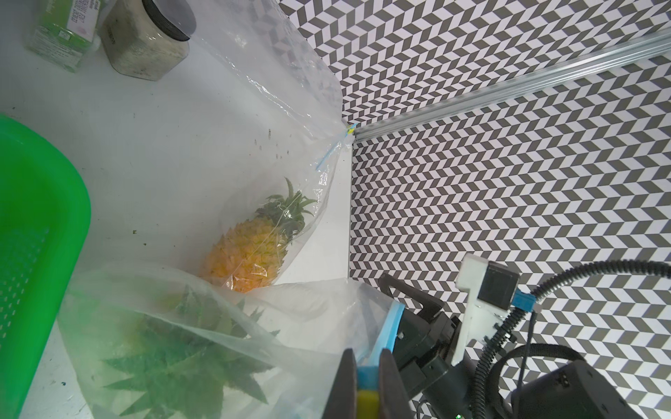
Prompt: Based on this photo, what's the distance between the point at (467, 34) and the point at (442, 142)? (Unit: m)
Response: Around 0.255 metres

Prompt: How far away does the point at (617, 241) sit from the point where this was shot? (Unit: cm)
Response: Around 48.6 centimetres

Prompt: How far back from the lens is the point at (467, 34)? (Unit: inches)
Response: Around 18.7 inches

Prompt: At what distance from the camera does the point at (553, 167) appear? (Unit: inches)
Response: Around 21.7 inches

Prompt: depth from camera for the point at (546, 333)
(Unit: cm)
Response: Around 52.7 centimetres

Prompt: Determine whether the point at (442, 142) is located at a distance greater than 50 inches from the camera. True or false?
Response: False

